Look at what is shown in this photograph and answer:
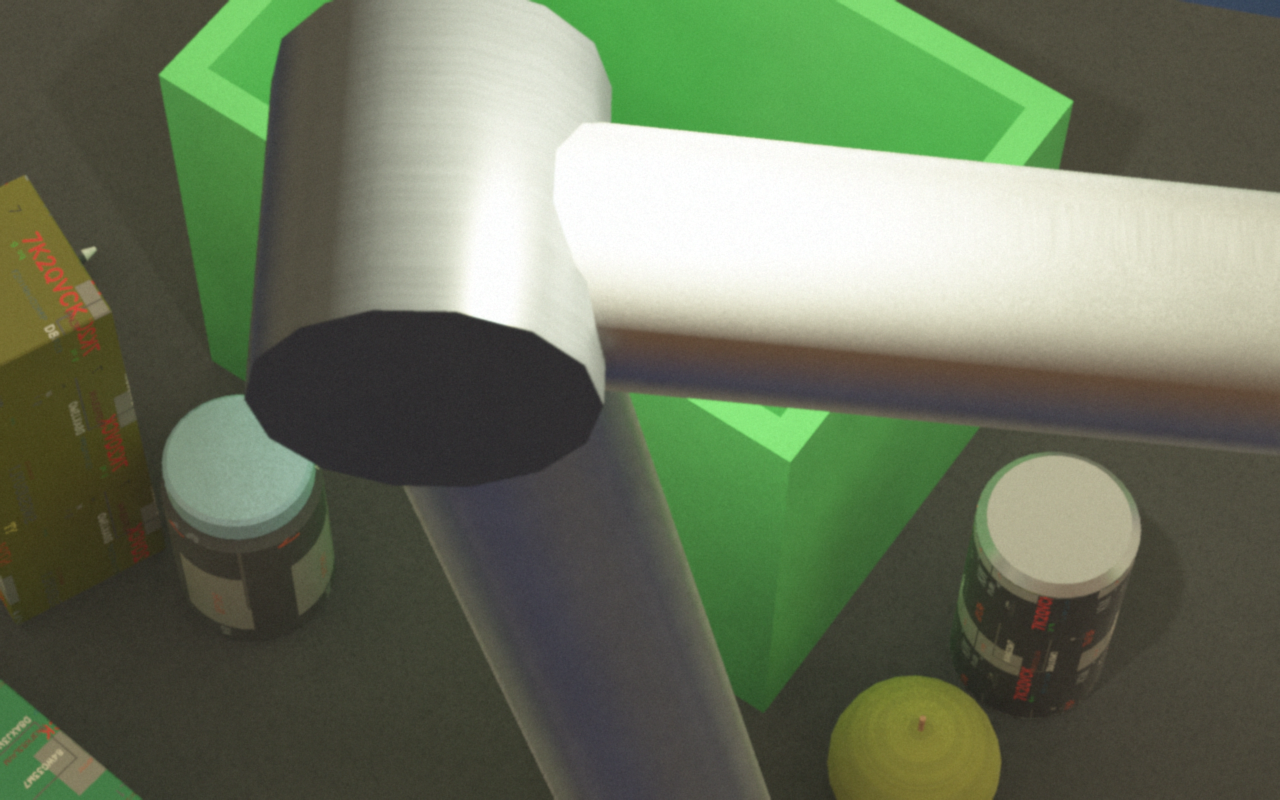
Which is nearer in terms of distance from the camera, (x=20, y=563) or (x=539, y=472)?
(x=539, y=472)

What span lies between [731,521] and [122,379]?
0.819ft

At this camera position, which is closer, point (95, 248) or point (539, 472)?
point (539, 472)

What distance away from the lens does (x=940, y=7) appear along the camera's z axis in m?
1.64

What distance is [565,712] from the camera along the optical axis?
38.78 inches

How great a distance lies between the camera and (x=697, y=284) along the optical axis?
799mm

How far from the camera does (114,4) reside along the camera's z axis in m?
1.63

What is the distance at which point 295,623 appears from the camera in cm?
145.7

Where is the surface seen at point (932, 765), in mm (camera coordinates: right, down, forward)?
(118, 147, 1371)

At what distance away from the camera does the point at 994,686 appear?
4.694 feet

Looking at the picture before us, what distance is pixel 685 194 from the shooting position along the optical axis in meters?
0.80

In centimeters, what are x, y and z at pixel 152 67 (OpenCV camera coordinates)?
(-23.1, -15.7, 161.5)

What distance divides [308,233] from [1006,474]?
0.63 m

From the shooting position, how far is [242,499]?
1379mm

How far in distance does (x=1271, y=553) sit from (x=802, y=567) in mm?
245

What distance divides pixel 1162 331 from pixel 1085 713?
2.179ft

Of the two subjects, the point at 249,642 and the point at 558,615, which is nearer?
the point at 558,615

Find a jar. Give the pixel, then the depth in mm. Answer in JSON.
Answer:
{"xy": [245, 523], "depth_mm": 1375}
